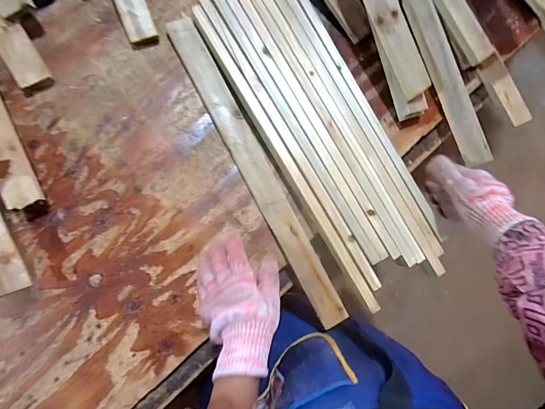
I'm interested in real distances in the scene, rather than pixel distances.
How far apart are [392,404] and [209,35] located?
0.511 metres

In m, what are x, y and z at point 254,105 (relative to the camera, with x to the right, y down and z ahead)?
(-0.025, -0.140, 0.482)

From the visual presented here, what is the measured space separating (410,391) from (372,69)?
45.9 cm

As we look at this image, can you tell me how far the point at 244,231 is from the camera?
0.502m

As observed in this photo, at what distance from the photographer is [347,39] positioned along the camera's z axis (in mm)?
550

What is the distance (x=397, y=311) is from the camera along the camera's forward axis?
1254mm

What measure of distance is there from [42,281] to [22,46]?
0.313 metres

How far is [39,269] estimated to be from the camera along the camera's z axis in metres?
0.454

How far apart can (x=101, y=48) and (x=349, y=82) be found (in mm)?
362

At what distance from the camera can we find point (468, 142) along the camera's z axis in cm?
54.9

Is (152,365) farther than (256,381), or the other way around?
(152,365)

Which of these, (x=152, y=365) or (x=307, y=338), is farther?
(x=307, y=338)

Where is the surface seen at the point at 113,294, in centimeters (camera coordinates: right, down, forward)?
(-21.6, 12.2, 46.4)

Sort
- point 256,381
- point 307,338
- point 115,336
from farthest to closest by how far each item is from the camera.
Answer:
point 307,338
point 115,336
point 256,381

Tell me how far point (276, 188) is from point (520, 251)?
0.298 metres

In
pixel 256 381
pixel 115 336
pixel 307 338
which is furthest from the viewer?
pixel 307 338

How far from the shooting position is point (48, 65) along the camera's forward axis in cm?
47.1

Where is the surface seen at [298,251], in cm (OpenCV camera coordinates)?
(3.8, 6.8, 49.4)

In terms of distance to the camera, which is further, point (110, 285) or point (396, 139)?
point (396, 139)

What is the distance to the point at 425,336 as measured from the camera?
124.2 cm

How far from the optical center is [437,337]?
1.284m

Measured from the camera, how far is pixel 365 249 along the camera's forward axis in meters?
0.482

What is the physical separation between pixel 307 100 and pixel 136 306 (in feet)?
1.226
